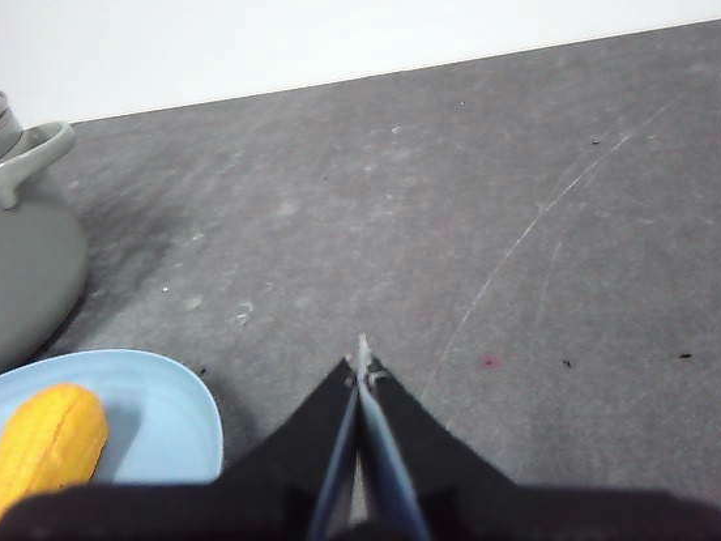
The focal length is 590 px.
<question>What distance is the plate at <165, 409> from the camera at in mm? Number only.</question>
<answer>307</answer>
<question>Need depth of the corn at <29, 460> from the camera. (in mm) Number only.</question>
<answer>249</answer>
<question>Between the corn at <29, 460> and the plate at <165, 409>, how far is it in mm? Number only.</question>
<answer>69</answer>
